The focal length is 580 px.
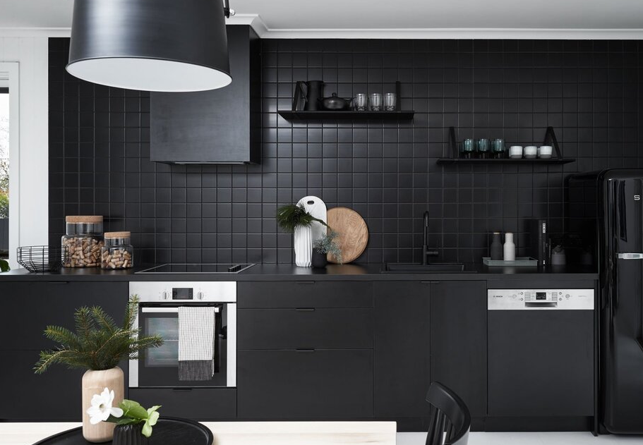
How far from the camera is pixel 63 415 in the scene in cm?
344

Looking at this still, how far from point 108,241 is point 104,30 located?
9.21 ft

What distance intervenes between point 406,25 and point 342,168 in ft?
3.47

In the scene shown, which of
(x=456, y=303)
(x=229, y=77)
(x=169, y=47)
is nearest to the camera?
(x=169, y=47)

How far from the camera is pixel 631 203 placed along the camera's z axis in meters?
3.24

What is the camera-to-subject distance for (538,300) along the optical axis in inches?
134

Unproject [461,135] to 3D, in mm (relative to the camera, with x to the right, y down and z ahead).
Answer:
(981, -614, 4056)

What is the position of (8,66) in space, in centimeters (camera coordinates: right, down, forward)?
(-217, -108, 402)

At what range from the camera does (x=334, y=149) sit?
4.06m

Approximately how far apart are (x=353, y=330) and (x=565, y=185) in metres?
1.86

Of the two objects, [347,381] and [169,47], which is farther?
[347,381]

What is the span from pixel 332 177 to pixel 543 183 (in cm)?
148

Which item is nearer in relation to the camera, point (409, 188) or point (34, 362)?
point (34, 362)

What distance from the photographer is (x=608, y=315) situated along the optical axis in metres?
3.32

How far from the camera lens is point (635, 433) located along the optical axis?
331 cm

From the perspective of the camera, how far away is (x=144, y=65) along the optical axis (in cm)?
143

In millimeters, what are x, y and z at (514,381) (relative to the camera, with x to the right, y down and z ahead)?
(1145, 944, 3404)

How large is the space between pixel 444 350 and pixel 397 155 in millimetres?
1402

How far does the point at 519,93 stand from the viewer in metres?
4.05

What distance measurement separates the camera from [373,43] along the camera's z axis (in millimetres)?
4045

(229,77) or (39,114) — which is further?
(39,114)

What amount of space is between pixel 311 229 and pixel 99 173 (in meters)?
1.56

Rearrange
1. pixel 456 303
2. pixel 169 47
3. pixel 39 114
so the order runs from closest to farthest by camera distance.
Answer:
pixel 169 47
pixel 456 303
pixel 39 114
